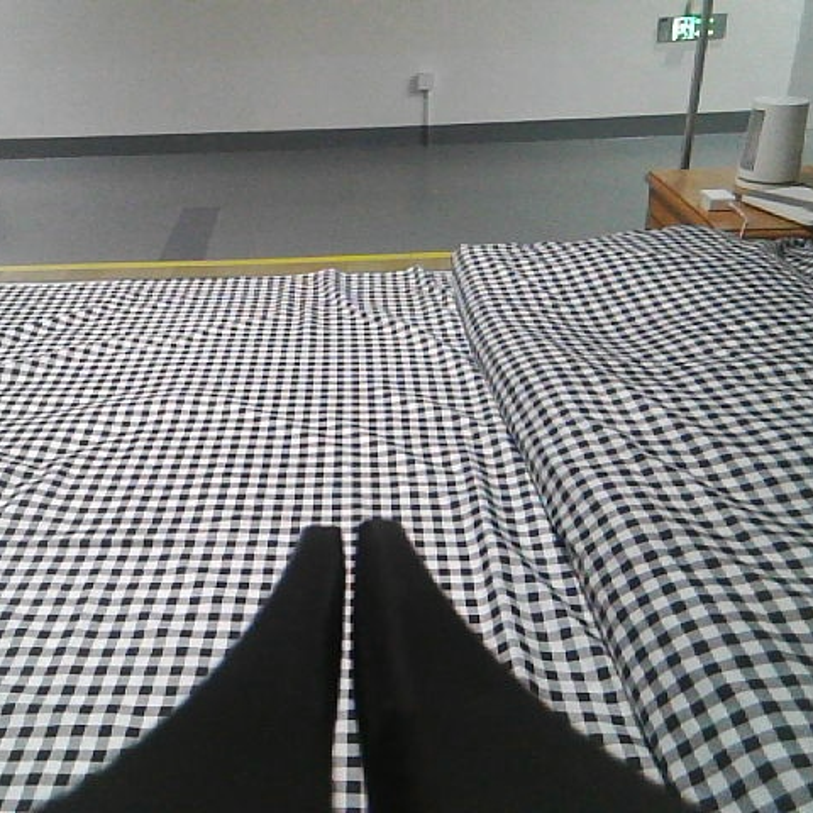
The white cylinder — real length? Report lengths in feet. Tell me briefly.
0.6ft.
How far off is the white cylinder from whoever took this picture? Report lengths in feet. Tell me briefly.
It's 6.1ft away.
